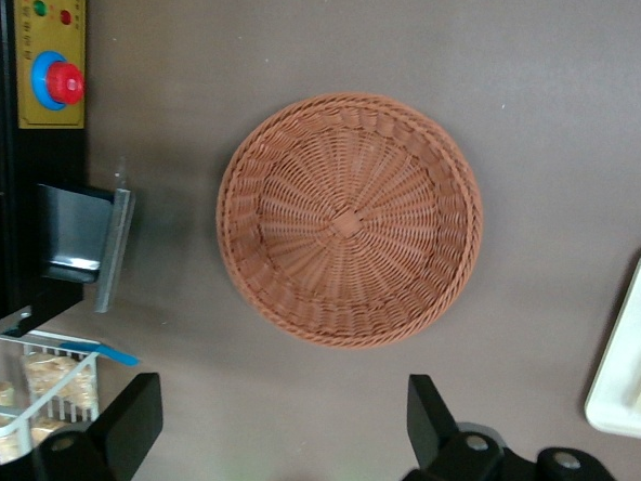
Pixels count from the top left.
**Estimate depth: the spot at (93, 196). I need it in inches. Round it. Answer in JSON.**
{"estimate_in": 18}

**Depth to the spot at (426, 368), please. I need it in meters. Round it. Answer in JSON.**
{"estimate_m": 0.56}

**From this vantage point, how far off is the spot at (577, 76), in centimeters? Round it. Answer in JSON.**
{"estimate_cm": 44}

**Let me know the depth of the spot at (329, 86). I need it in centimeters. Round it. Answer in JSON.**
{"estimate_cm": 47}

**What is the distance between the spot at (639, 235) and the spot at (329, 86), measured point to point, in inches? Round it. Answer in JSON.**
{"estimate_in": 15}

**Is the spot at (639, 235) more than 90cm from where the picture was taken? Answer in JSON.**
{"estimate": false}

